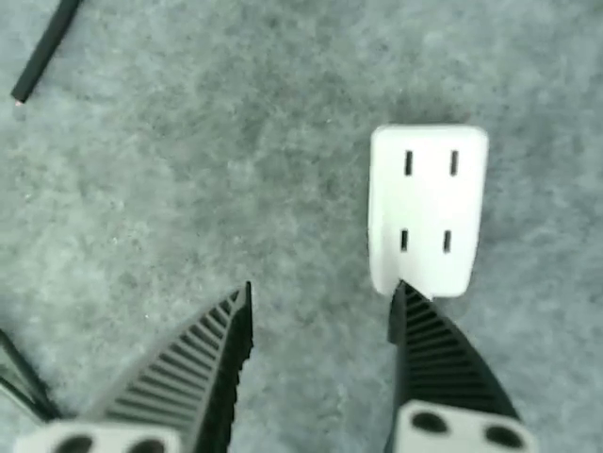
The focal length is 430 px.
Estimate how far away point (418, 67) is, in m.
0.12
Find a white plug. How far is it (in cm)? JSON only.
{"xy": [428, 169], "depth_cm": 11.9}
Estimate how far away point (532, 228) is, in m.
0.13
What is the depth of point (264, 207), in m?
0.13
